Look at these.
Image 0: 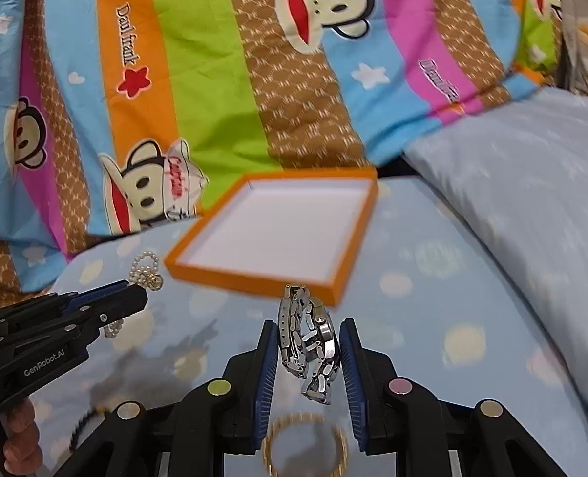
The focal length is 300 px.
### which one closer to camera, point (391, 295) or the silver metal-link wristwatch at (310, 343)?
the silver metal-link wristwatch at (310, 343)

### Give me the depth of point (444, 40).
47 centimetres

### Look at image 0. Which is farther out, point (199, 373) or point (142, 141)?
point (142, 141)

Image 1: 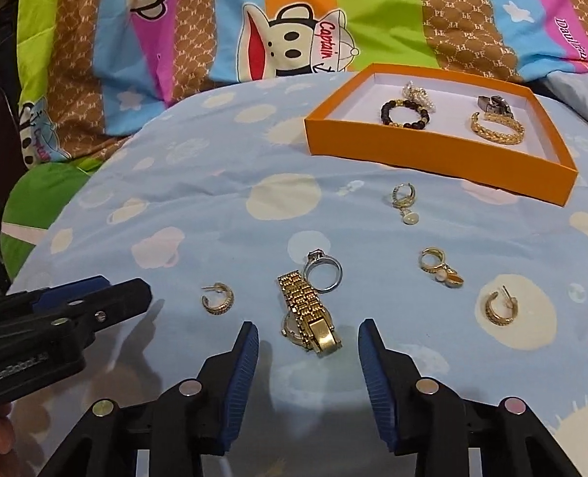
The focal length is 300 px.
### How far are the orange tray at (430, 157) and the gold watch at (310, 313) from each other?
14 centimetres

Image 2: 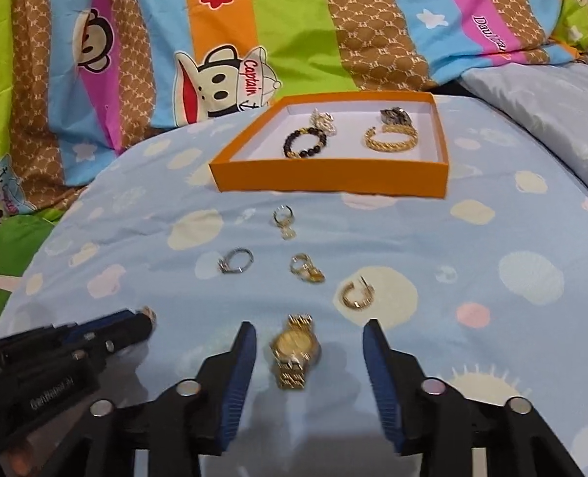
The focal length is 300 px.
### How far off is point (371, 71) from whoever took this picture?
47 centimetres

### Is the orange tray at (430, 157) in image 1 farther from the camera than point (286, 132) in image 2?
no

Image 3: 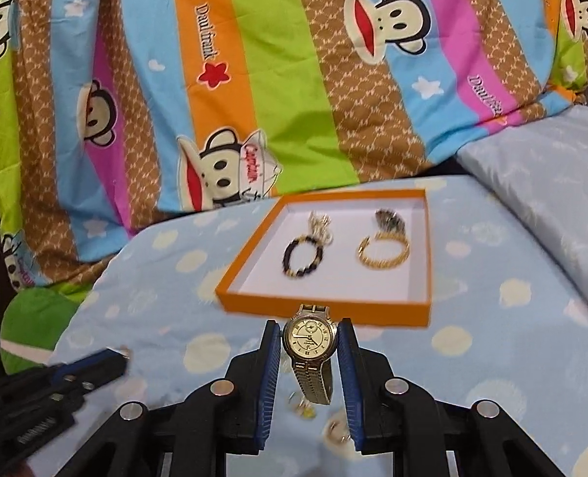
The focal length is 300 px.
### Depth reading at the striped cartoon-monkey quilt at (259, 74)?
56 centimetres

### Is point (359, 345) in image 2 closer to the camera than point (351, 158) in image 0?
yes

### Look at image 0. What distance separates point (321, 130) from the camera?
45 centimetres

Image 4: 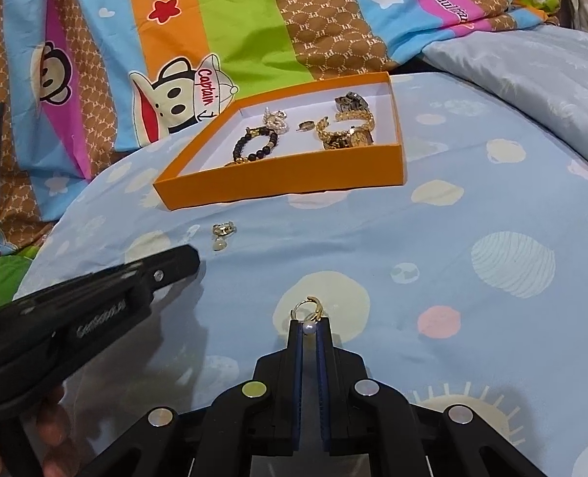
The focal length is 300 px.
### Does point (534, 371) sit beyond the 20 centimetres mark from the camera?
no

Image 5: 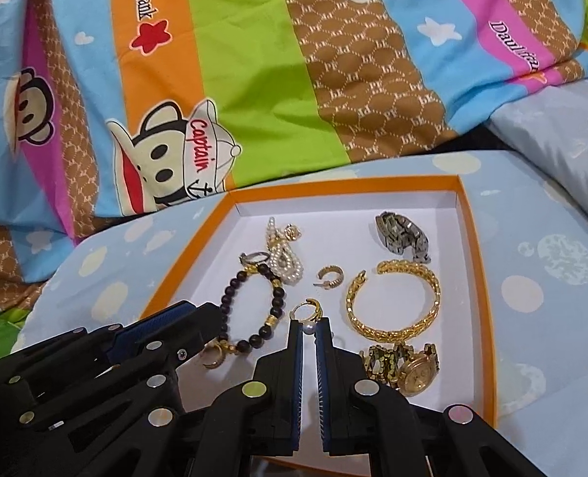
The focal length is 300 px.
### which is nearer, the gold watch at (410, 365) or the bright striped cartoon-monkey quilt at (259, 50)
the gold watch

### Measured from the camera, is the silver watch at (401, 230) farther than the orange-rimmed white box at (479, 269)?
yes

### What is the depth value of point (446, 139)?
31 centimetres

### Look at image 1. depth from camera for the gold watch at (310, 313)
13 centimetres

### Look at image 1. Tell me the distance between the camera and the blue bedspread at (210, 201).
22 centimetres

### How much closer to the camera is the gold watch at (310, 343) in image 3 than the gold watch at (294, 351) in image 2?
3 centimetres

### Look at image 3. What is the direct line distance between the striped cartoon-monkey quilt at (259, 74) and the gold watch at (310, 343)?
59 centimetres

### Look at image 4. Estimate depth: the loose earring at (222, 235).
21 centimetres

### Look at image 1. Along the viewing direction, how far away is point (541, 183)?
15 centimetres

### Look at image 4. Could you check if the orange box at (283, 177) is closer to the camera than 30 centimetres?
yes

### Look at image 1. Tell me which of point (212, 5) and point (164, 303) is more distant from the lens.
point (212, 5)

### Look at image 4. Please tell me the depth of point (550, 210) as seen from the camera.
14 centimetres

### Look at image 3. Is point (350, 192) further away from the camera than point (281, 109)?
no

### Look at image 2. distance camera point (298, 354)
14 centimetres

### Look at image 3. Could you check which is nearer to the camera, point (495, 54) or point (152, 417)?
point (152, 417)

